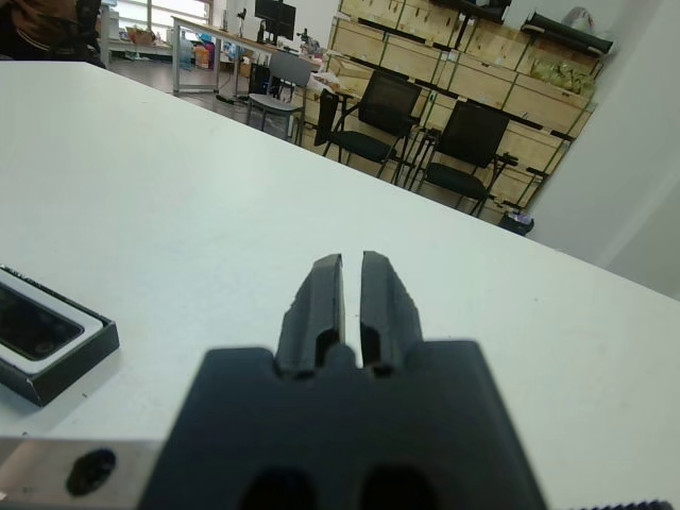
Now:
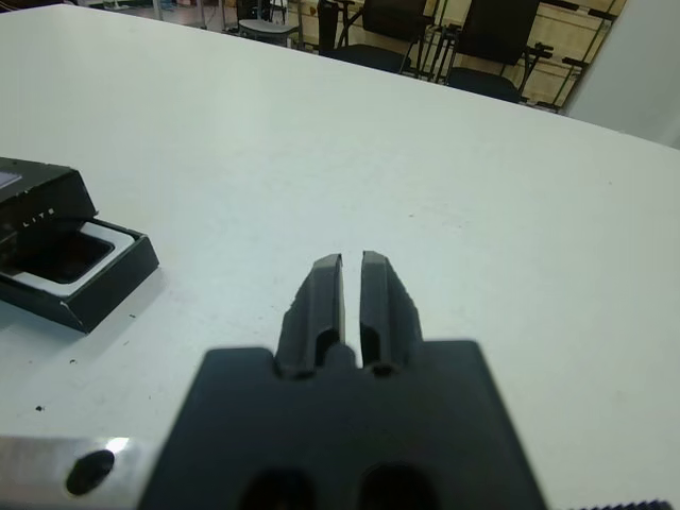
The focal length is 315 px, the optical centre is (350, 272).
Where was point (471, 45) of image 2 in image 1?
[449, 146]
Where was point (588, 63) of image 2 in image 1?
[548, 174]
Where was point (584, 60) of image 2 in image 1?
[545, 171]
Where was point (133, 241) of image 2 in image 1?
[101, 327]
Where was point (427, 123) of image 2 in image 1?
[390, 226]
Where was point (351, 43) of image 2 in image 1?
[346, 129]
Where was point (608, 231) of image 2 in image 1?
[526, 345]
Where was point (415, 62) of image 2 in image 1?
[400, 153]
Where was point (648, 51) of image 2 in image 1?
[601, 170]
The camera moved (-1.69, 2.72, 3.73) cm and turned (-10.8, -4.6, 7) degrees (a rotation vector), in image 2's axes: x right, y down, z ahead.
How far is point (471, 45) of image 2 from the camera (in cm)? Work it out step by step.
Match in image 1: (449, 146)
Lens distortion: small
With the camera's turn undone = (449, 146) rotated by (10.8, 4.6, -7) degrees = (468, 51)
Disparity in y = 51 - 45 = 6 px, too small to triangulate
Depth by eye ≈ 208.9 cm
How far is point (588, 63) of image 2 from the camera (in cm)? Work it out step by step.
Match in image 1: (548, 174)
Lens distortion: small
With the camera's turn undone = (548, 174) rotated by (10.8, 4.6, -7) degrees = (587, 66)
Disparity in y = 66 - 63 = 3 px, too small to triangulate
Depth by eye ≈ 216.3 cm
